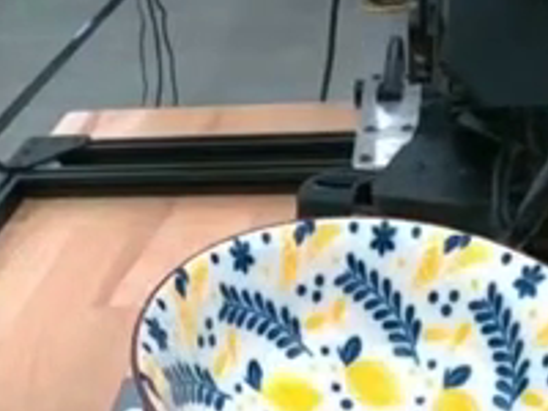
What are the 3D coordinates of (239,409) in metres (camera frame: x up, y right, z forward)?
(-0.053, -0.009, 0.225)

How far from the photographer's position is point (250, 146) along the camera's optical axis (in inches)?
30.41

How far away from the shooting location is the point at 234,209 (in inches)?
27.79

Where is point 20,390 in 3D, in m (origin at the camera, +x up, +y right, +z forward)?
(-0.115, -0.159, 0.534)

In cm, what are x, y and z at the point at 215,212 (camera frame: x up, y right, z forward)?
(-0.7, -4.8, 70.9)

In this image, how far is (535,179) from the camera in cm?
35.9

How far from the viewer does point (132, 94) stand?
10.221ft

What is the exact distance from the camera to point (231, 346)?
22.9 centimetres

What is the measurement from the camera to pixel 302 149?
760mm

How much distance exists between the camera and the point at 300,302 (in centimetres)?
24.1

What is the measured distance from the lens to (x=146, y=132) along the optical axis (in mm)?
830

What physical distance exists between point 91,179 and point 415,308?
53.9 centimetres

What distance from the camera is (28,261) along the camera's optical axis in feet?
2.181
